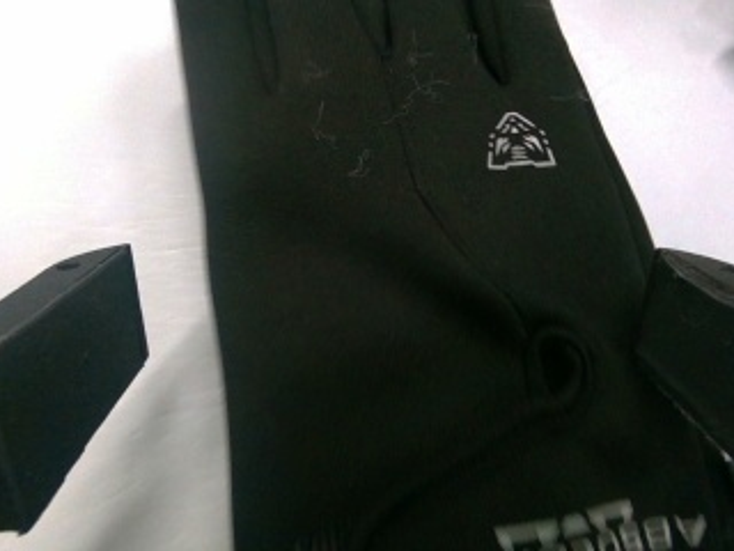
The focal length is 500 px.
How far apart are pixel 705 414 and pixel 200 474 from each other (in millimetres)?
99

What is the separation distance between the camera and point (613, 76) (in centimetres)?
16.2

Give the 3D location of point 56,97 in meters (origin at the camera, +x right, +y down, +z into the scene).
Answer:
(-0.088, -0.050, 0.139)

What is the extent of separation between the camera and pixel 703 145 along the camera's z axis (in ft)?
0.52

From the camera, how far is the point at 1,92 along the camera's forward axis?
0.14 m

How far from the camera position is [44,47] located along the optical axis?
0.14 m

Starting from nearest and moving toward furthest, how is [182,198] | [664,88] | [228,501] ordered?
1. [228,501]
2. [182,198]
3. [664,88]

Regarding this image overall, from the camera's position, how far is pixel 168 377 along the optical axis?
0.388 ft

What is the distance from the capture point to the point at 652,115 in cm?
15.9

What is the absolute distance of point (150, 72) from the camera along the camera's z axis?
0.14 m

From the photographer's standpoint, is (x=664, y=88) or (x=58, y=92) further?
(x=664, y=88)

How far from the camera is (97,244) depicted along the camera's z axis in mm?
127

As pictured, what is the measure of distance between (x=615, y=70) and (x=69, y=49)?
17.0 cm

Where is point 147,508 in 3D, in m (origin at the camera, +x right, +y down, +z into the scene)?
(-0.049, 0.052, 0.109)

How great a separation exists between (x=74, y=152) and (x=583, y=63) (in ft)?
0.52

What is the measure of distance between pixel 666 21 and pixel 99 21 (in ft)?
0.61

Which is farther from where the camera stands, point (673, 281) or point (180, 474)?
point (180, 474)
